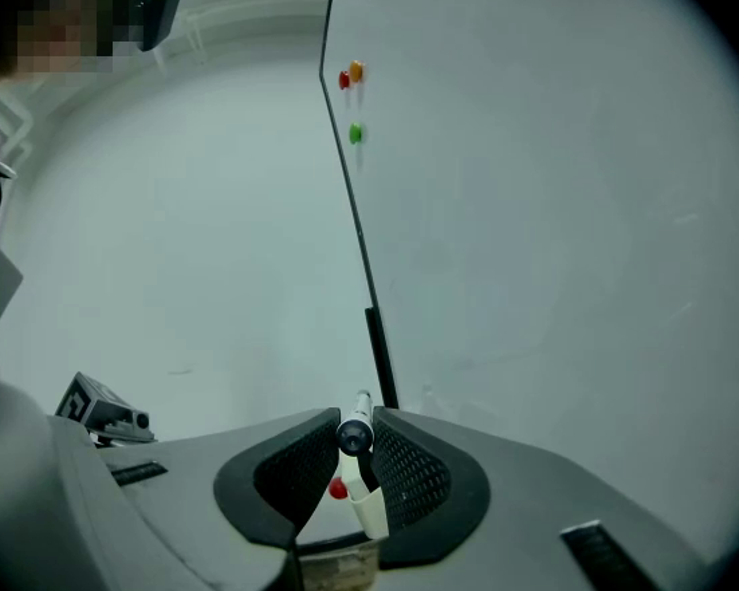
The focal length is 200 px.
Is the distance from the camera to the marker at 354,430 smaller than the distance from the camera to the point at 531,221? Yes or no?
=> No.
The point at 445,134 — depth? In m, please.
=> About 0.101 metres from the camera.
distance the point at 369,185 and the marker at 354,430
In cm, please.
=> The distance is about 25.1 centimetres.
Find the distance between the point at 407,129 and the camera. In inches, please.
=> Maybe 5.2 inches.
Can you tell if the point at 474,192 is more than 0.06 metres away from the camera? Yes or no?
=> Yes.
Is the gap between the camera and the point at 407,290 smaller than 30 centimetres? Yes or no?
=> Yes.
